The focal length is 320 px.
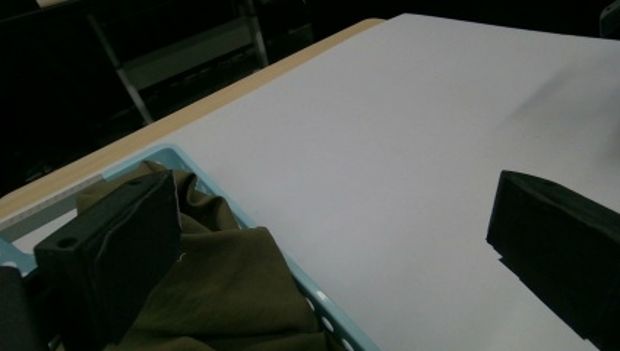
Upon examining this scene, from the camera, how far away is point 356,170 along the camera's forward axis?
34.6 centimetres

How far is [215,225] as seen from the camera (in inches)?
6.93

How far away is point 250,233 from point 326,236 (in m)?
0.152

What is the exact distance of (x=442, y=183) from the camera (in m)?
0.316

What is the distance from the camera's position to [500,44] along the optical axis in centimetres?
51.5

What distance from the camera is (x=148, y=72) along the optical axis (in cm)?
155.8

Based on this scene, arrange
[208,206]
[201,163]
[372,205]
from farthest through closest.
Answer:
[201,163] > [372,205] > [208,206]

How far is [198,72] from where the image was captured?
210.6 cm

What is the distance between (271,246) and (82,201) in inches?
3.28

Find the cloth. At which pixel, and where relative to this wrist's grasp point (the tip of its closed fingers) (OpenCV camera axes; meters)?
(234, 291), offset (-0.041, 0.040, 0.017)

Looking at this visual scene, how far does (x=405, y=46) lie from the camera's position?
1.839ft

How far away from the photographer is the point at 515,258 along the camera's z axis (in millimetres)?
82

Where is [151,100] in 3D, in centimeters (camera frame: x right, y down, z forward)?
(-99.5, -47.3, 197.8)

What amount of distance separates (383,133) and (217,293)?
0.305m

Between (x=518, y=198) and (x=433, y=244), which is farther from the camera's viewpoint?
(x=433, y=244)

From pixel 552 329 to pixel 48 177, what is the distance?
609mm

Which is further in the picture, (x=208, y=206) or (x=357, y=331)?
(x=208, y=206)

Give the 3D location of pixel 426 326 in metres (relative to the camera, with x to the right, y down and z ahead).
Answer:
(0.081, 0.106, 0.222)
